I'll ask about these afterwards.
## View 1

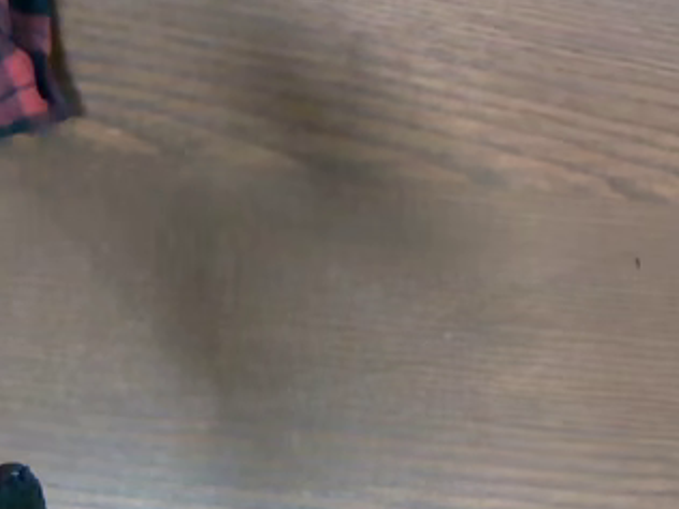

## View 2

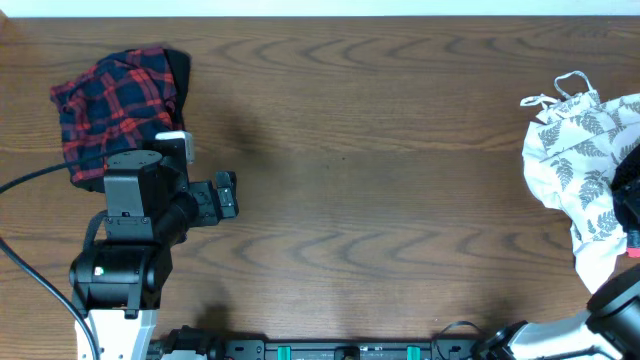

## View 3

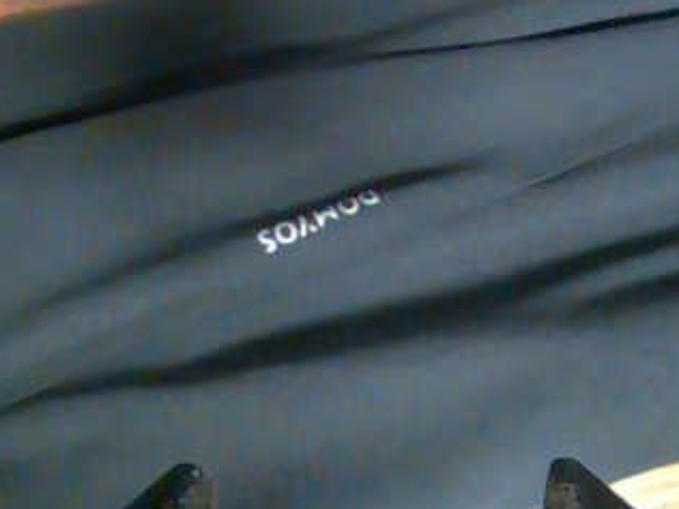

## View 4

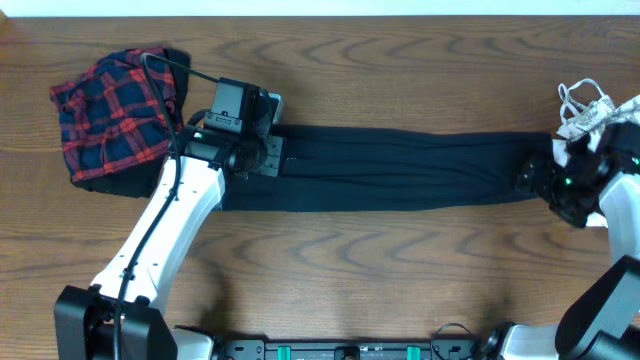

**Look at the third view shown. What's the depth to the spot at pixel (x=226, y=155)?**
About 0.223 metres.

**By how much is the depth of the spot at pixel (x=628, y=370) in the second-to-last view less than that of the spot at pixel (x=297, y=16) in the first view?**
0.147 metres.

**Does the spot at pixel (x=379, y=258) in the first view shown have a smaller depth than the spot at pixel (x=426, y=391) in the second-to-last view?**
No.

